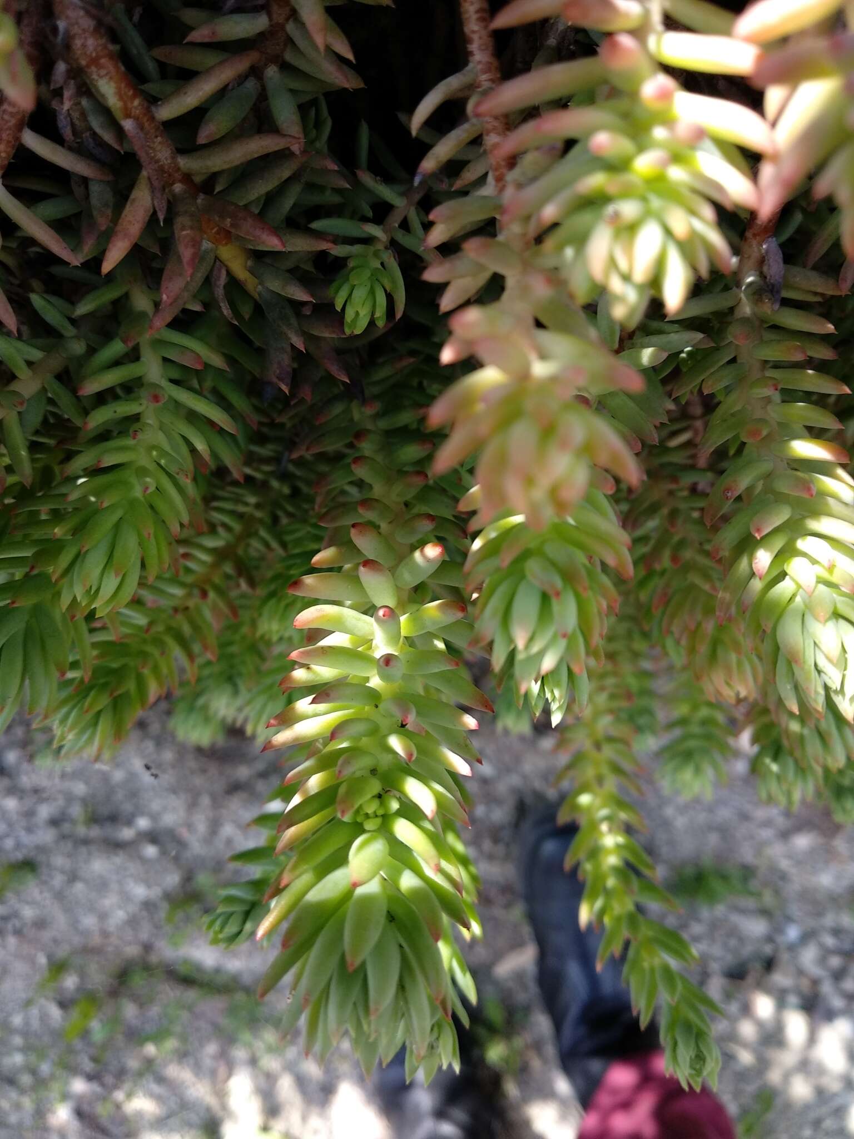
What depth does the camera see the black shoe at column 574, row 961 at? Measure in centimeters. About 83.4 cm.
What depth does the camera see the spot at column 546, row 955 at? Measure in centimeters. About 83.5 cm.
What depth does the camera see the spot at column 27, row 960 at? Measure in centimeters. About 73.5 cm.
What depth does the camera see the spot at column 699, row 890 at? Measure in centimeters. About 81.0 cm.
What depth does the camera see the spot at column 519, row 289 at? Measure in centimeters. About 32.0 cm.
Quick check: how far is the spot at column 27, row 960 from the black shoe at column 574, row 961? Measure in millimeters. About 403 mm.
